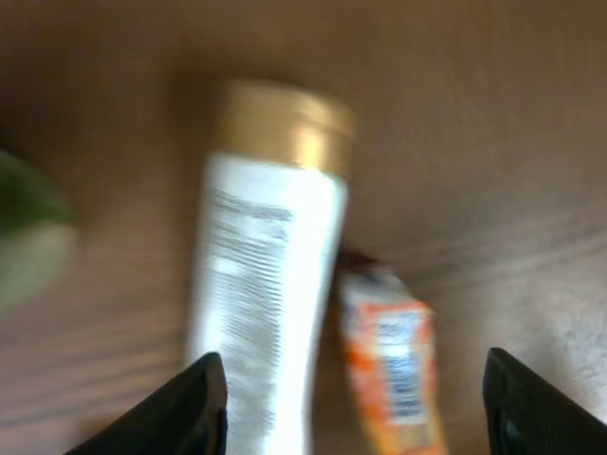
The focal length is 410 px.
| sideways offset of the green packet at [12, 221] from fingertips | 5 in left. |
